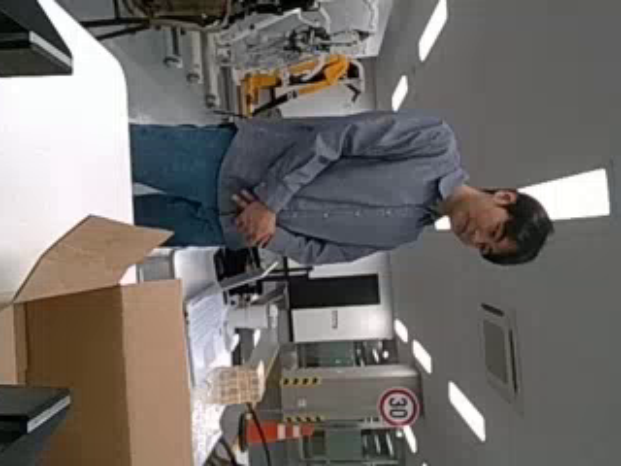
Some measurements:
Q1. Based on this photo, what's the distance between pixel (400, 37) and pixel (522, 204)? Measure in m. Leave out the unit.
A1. 6.32

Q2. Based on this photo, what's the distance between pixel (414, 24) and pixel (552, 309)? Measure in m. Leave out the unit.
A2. 4.41

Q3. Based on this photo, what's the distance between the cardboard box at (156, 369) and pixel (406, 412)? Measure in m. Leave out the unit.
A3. 4.97

